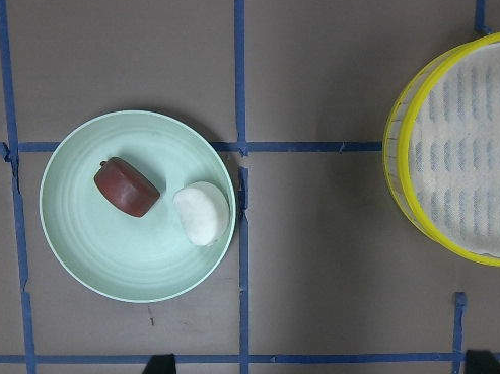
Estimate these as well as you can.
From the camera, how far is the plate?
around 503 mm
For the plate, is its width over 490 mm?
no
